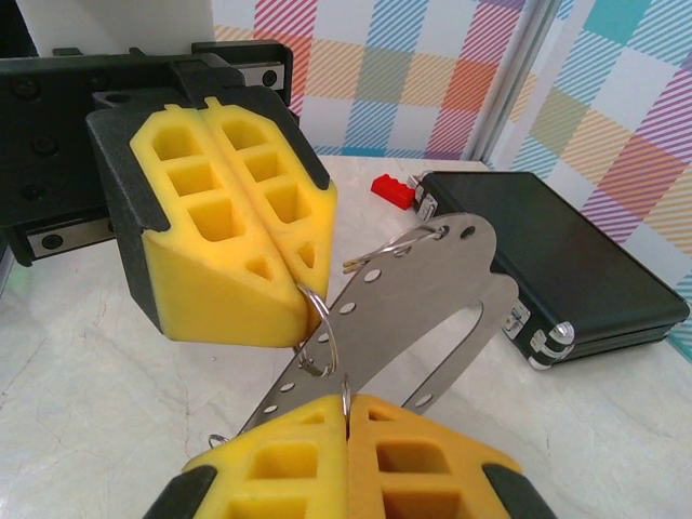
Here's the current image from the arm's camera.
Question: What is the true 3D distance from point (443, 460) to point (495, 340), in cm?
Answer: About 42.4 centimetres.

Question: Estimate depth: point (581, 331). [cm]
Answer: About 40.2 centimetres.

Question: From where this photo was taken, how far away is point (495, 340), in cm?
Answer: About 45.8 centimetres.

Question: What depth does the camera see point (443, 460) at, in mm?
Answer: About 66 millimetres.

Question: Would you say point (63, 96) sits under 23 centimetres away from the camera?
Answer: Yes.

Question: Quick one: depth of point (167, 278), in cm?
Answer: About 9.3 centimetres.

